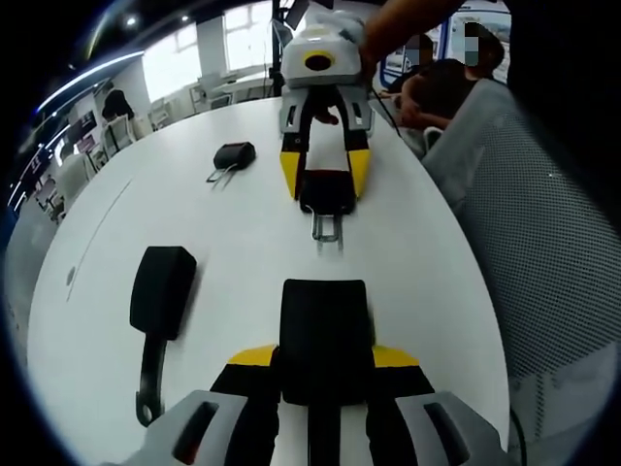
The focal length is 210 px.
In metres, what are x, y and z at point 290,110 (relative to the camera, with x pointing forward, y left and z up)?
(0.184, 0.032, 0.150)

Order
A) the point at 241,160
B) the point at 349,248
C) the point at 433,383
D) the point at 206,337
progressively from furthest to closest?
the point at 241,160 → the point at 349,248 → the point at 206,337 → the point at 433,383

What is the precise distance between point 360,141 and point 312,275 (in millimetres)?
138

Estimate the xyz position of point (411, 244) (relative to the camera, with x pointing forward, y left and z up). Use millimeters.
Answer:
(173, -83, 4)

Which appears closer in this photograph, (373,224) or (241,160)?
(373,224)

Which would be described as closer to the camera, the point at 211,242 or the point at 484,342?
the point at 484,342

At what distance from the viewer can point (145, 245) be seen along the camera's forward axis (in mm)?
178

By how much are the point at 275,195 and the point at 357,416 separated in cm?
21.3

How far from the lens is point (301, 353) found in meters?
0.094

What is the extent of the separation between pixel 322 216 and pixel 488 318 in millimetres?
180

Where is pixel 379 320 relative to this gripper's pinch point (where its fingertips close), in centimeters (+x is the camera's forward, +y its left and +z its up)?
(1.8, -3.8, 0.8)

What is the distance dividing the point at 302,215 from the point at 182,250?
114mm

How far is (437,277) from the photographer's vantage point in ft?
0.498

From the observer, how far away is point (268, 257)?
166mm

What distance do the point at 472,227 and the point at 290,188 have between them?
8.27 inches

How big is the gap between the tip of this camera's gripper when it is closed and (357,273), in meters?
0.062

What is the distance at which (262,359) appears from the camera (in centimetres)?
8.6

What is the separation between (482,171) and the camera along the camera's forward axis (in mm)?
173

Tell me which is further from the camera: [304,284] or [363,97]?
[363,97]

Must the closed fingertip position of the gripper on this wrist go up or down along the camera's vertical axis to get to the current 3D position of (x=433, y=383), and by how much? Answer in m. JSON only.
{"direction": "down", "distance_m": 0.034}

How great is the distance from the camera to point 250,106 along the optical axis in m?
0.488

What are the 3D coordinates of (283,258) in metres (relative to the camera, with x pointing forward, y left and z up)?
(0.165, 0.030, -0.008)

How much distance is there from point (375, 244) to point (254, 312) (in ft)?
0.368

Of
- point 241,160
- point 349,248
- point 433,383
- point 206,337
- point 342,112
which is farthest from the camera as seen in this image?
point 241,160

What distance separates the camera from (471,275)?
0.495ft

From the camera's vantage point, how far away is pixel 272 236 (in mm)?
179

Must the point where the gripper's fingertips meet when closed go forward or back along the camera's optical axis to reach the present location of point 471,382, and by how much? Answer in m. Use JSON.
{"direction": "back", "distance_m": 0.019}
